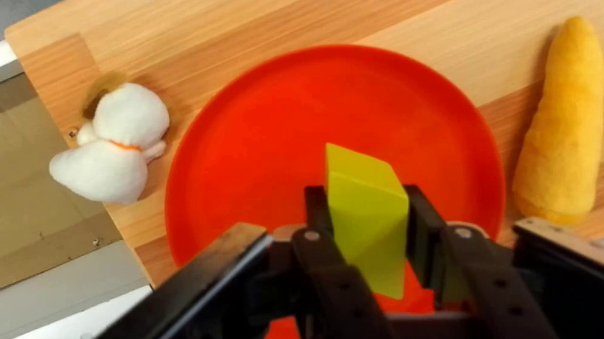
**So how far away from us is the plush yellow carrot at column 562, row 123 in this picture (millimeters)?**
231 mm

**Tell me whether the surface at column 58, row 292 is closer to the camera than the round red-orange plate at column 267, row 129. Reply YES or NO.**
NO

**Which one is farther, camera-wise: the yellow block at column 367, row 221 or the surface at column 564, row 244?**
the yellow block at column 367, row 221

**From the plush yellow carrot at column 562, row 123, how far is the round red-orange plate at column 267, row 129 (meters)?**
0.15 m

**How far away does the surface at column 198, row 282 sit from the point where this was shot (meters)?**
0.10 m

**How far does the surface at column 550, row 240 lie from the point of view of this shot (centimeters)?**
12 cm

